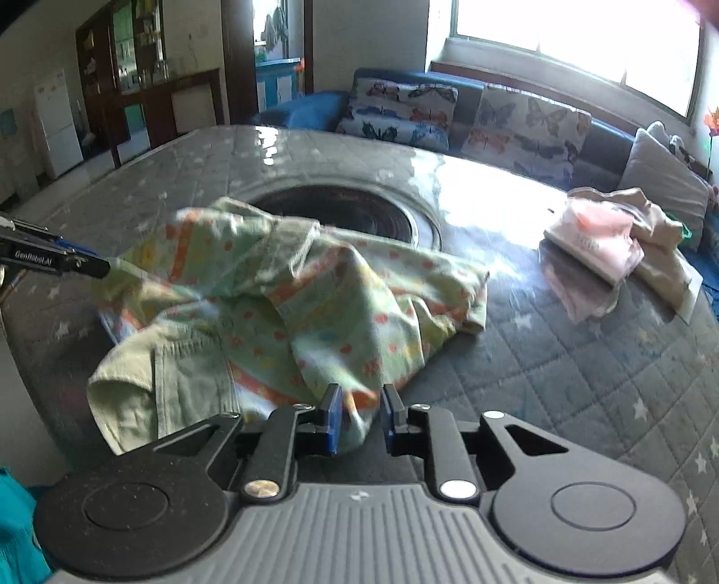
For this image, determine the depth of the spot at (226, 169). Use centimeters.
About 52.1 centimetres.
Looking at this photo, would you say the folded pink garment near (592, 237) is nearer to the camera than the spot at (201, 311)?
No.
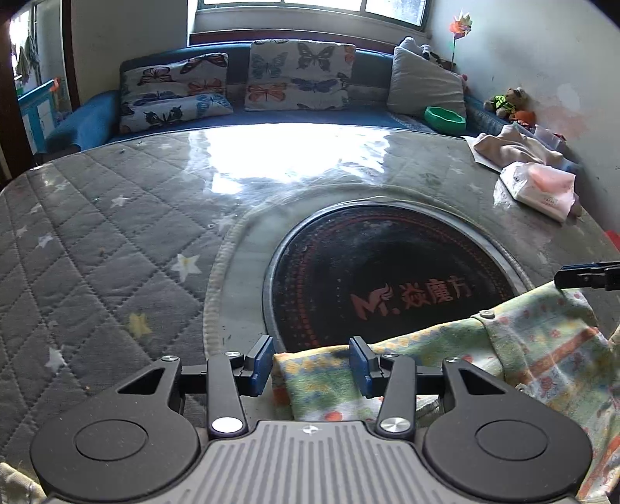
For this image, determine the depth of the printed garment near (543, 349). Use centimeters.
About 17.3 centimetres.
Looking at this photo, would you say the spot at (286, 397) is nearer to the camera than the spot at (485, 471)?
No.
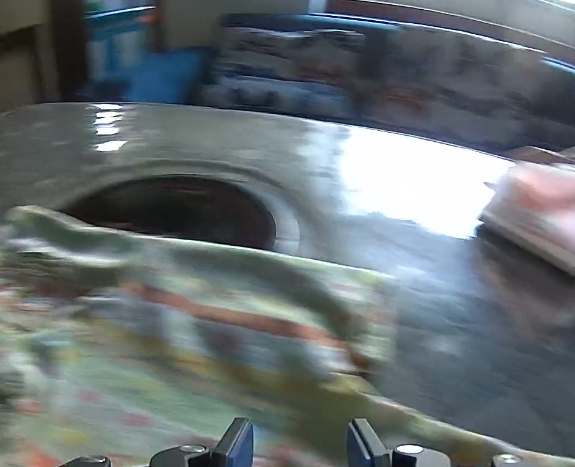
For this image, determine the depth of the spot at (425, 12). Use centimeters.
About 197.3 centimetres.
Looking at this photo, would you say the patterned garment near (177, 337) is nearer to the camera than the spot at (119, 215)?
Yes.
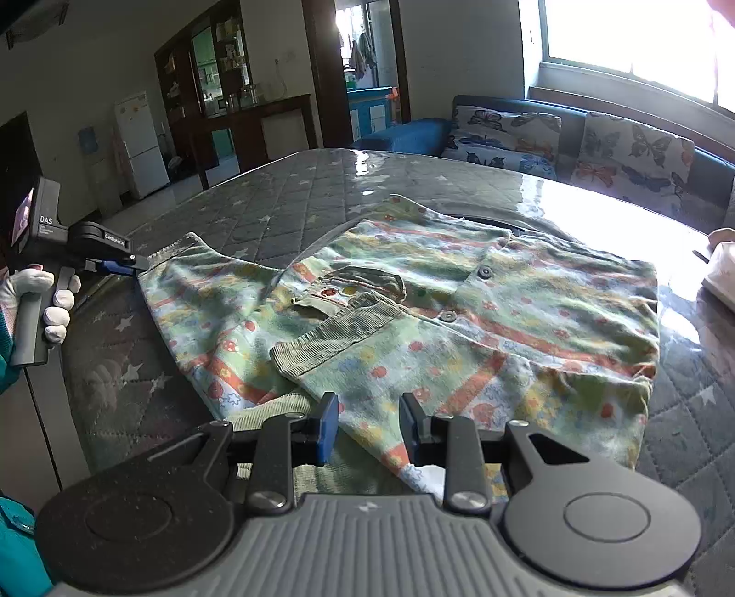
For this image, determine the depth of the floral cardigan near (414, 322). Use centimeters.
About 24.1 centimetres.
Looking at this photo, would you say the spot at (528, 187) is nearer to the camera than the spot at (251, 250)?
No.
